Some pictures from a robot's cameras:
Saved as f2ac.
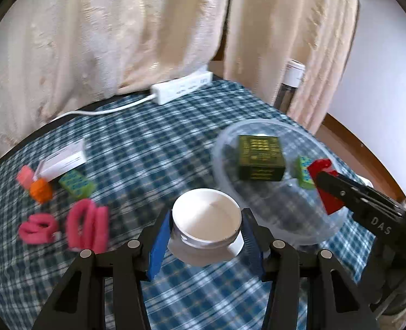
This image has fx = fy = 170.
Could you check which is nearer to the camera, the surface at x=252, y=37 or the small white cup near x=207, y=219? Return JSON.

{"result": "small white cup near x=207, y=219"}

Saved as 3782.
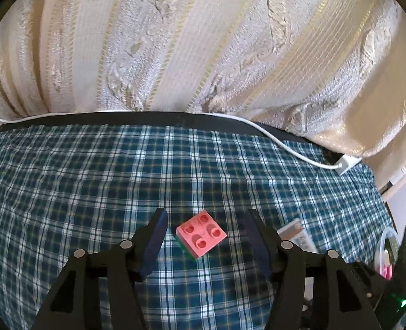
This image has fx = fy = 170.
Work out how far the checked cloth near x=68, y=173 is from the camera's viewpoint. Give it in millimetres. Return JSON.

{"result_mm": 172}

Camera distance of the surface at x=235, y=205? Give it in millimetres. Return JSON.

{"result_mm": 198}

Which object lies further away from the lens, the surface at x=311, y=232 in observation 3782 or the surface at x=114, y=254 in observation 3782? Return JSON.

{"result": "surface at x=311, y=232 in observation 3782"}

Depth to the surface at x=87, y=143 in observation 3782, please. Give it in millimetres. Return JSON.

{"result_mm": 211}

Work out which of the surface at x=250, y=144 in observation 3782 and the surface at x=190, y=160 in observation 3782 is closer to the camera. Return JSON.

{"result": "surface at x=190, y=160 in observation 3782"}

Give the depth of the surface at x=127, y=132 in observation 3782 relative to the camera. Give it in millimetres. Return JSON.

{"result_mm": 241}

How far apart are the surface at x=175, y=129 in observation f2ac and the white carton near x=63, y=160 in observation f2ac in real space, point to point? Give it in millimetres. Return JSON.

{"result_mm": 196}

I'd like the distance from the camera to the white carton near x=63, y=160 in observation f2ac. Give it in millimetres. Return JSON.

{"result_mm": 184}

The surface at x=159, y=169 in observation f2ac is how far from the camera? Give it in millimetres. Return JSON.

{"result_mm": 231}

